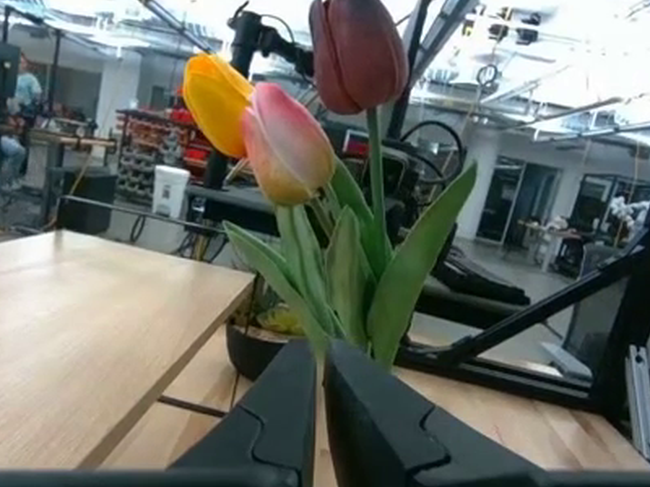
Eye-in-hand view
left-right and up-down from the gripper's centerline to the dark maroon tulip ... Right by 1.9 cm, then up by 6.4 cm.
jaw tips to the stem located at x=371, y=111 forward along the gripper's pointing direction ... 10.3 cm.
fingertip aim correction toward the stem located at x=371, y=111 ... Right by 2.5 cm, then up by 4.4 cm.
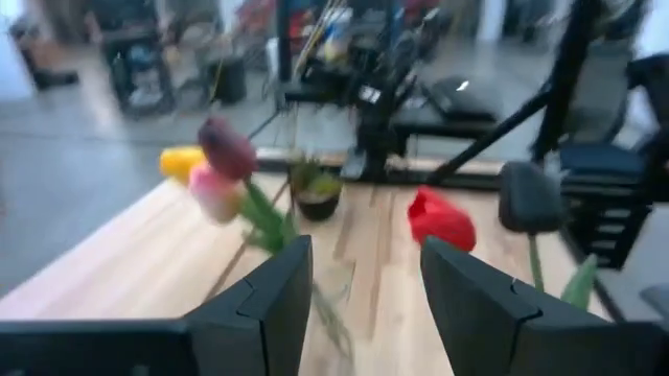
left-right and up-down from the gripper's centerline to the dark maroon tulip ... Left by 8.2 cm, then up by 0.5 cm.
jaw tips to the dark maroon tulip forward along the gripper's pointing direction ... 12.0 cm.
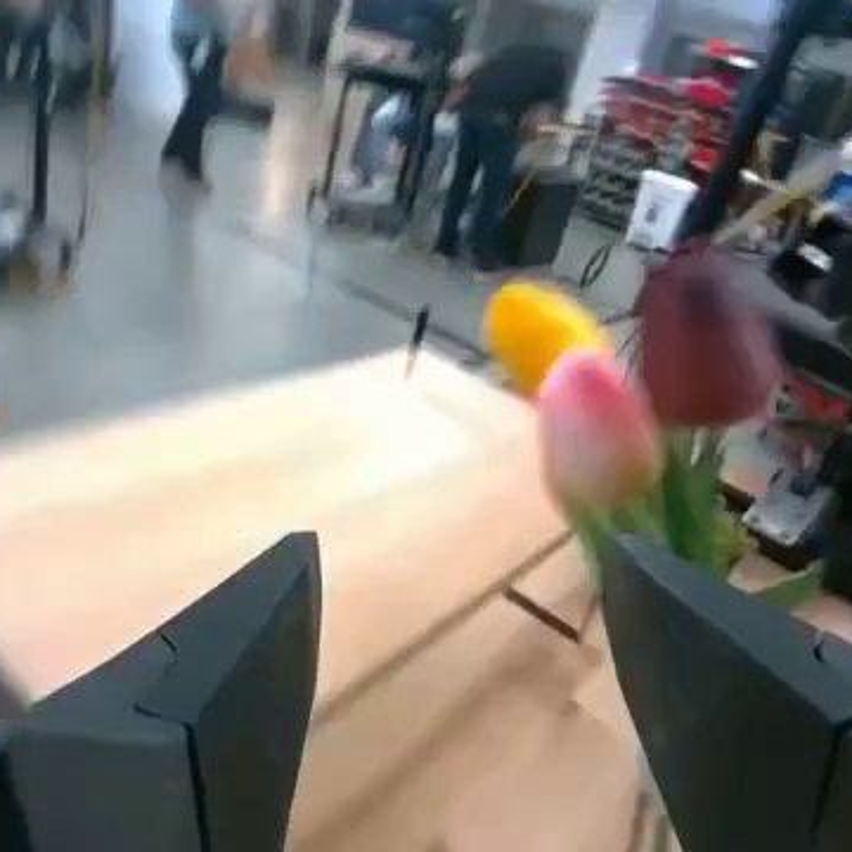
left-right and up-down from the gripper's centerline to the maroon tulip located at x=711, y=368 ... Right by 6.7 cm, then up by 0.7 cm.
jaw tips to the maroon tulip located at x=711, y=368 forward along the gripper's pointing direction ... 8.4 cm.
